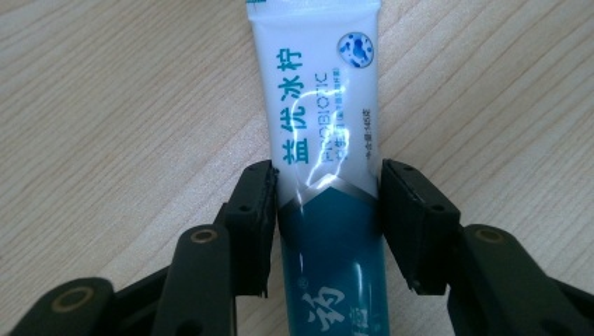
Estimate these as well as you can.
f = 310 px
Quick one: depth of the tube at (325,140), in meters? 0.085
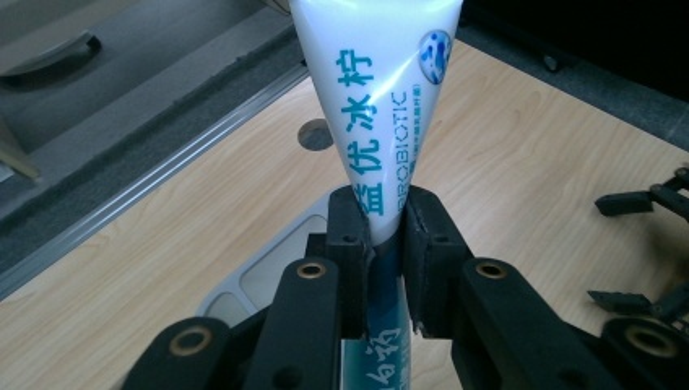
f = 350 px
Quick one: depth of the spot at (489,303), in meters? 0.062
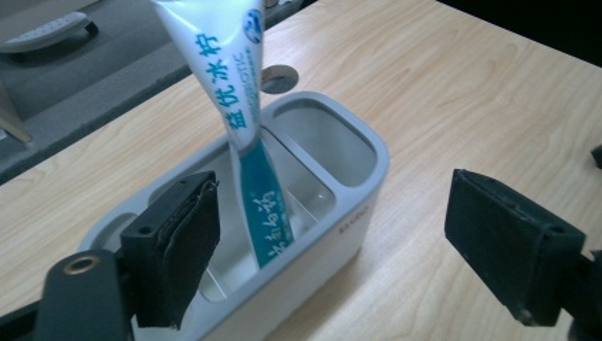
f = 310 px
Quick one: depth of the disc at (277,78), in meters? 0.360
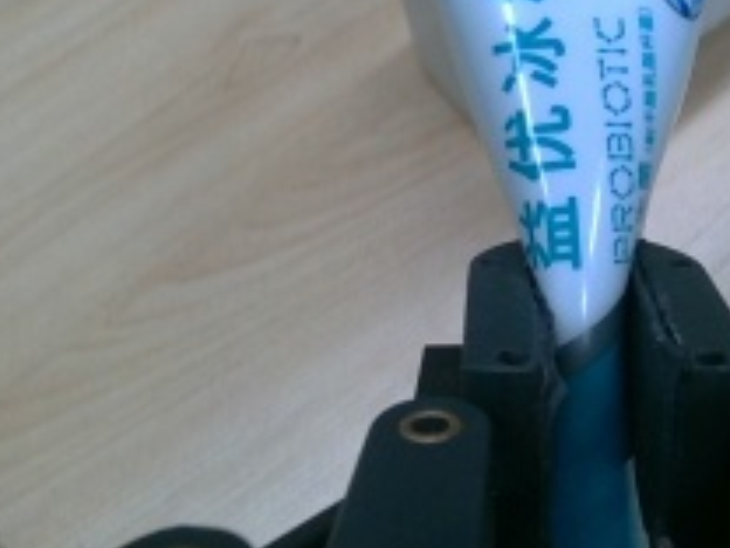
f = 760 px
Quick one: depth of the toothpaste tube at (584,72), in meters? 0.086
